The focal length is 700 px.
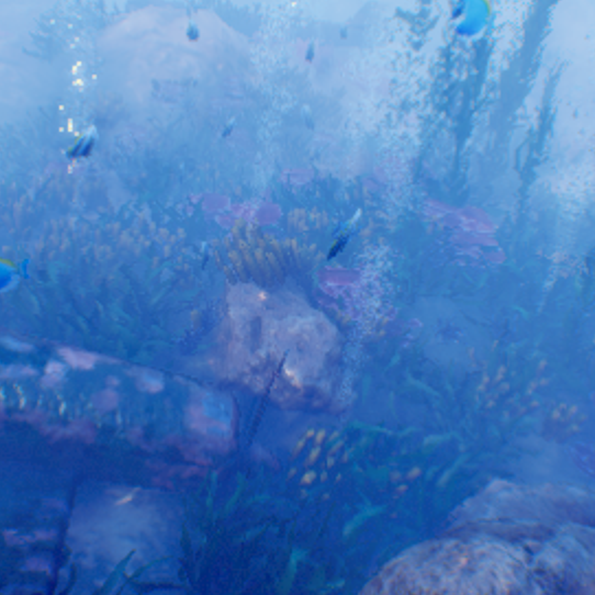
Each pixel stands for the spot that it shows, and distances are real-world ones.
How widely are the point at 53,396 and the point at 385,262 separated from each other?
6.90m

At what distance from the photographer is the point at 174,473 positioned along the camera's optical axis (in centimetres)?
831

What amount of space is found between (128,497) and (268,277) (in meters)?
3.97

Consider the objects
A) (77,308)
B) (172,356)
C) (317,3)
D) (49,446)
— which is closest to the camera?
(49,446)

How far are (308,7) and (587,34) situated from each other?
54.9 feet

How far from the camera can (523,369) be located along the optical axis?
11.3 metres

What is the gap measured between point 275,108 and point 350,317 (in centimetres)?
1248

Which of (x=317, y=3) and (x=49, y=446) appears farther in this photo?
(x=317, y=3)

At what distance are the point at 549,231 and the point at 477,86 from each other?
4.11 metres

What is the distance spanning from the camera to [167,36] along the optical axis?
21577mm

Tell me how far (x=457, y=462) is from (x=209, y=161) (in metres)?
11.1

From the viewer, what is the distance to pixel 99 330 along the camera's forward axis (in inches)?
394

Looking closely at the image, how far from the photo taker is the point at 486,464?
10862 millimetres

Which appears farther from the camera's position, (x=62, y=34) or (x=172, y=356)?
(x=62, y=34)

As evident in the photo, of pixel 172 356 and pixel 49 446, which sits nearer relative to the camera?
pixel 49 446

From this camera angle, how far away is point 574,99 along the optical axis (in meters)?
30.3

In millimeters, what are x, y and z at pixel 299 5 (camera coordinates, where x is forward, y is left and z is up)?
(43500, -25, 18449)

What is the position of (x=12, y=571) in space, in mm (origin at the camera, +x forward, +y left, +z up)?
(5833, 2388, -2268)

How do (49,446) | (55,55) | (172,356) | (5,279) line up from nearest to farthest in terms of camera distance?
1. (5,279)
2. (49,446)
3. (172,356)
4. (55,55)

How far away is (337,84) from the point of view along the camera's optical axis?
89.8 feet

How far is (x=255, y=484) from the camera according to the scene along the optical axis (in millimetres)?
9065

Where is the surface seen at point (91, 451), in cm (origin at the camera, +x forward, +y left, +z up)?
(801, 238, -174)

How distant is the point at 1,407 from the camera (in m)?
7.71
